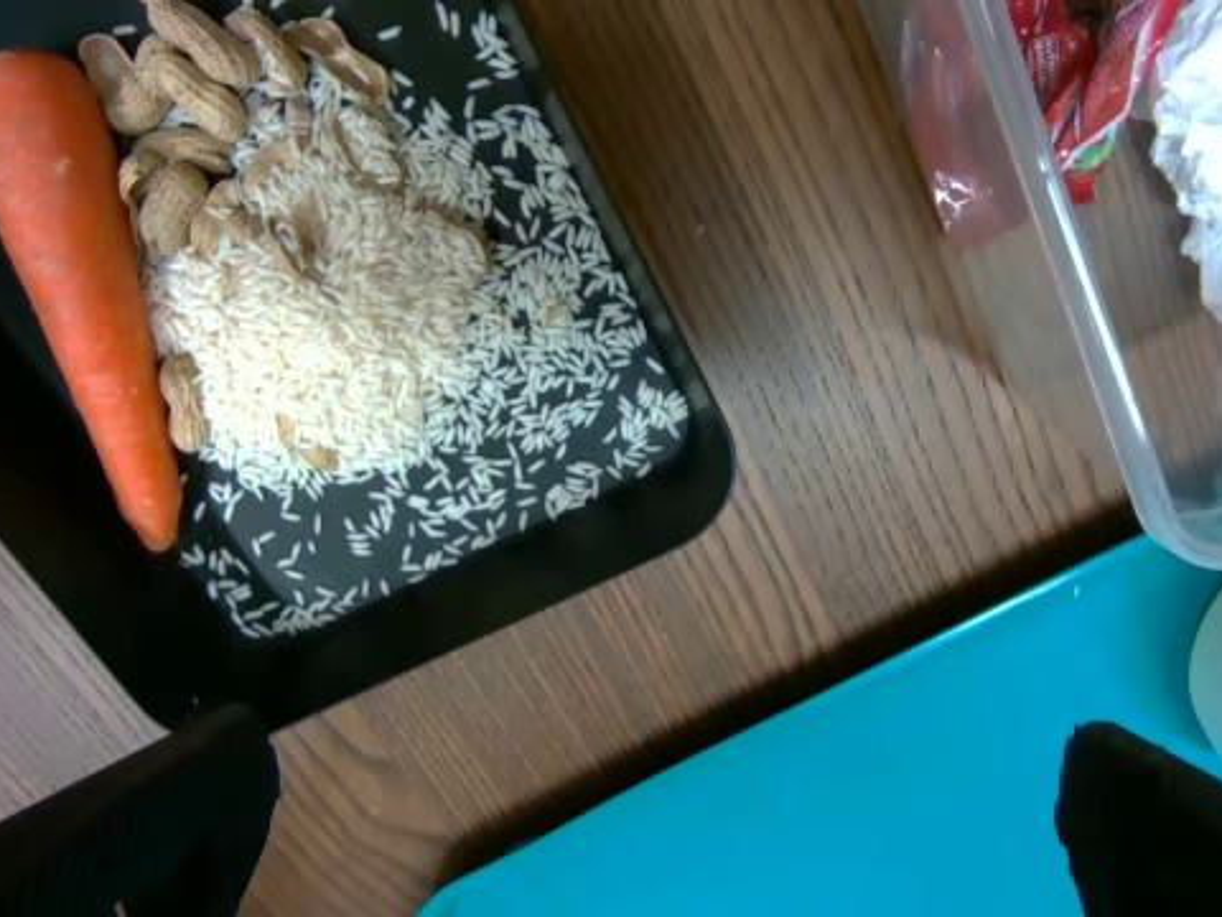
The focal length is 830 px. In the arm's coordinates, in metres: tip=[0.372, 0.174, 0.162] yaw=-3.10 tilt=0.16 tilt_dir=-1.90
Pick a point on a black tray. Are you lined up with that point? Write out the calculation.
Black tray: pixel (645, 485)
Going straight down, the gripper lands at: (636, 407)
Error right in the picture ~ 0.002 m
Error up in the picture ~ -0.024 m
Picture right, in the arm's axes = (cos(yaw), sin(yaw)) = (cos(-3.10), sin(-3.10)) = (-0.999, -0.042)
Picture up, in the arm's axes = (-sin(yaw), cos(yaw)) = (0.042, -0.999)
Move = error right * picture right + error up * picture up = 0.002 * (-0.999, -0.042) + (-0.024) * (0.042, -0.999) = (-0.003, 0.024) m
Goal = tip + move = (0.372, 0.174) + (-0.003, 0.024) = (0.369, 0.198) m
Length of the move = sqrt((-0.003)**2 + 0.024**2) = 0.024 m
Lined up (within 0.02 m)? 0.024 >= 0.02, so no
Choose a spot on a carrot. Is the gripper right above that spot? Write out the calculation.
Carrot: pixel (80, 281)
Going straight down, the gripper lands at: (636, 407)
Error right in the picture ~ -0.145 m
Error up in the picture ~ 0.039 m
Picture right, in the arm's axes = (cos(yaw), sin(yaw)) = (cos(-3.10), sin(-3.10)) = (-0.999, -0.042)
Picture up, in the arm's axes = (-sin(yaw), cos(yaw)) = (0.042, -0.999)
Move = error right * picture right + error up * picture up = -0.145 * (-0.999, -0.042) + 0.039 * (0.042, -0.999) = (0.146, -0.033) m
Goal = tip + move = (0.372, 0.174) + (0.146, -0.033) = (0.518, 0.141) m
Length of the move = sqrt(0.146**2 + (-0.033)**2) = 0.150 m
Lined up (within 0.02 m)? 0.150 >= 0.02, so no
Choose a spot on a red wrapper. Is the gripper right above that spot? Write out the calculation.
Red wrapper: pixel (1070, 75)
Going straight down, the gripper lands at: (636, 407)
Error right in the picture ~ 0.109 m
Error up in the picture ~ 0.093 m
Picture right, in the arm's axes = (cos(yaw), sin(yaw)) = (cos(-3.10), sin(-3.10)) = (-0.999, -0.042)
Picture up, in the arm's axes = (-sin(yaw), cos(yaw)) = (0.042, -0.999)
Move = error right * picture right + error up * picture up = 0.109 * (-0.999, -0.042) + 0.093 * (0.042, -0.999) = (-0.105, -0.097) m
Goal = tip + move = (0.372, 0.174) + (-0.105, -0.097) = (0.267, 0.077) m
Length of the move = sqrt((-0.105)**2 + (-0.097)**2) = 0.143 m
Lined up (within 0.02 m)? 0.143 >= 0.02, so no
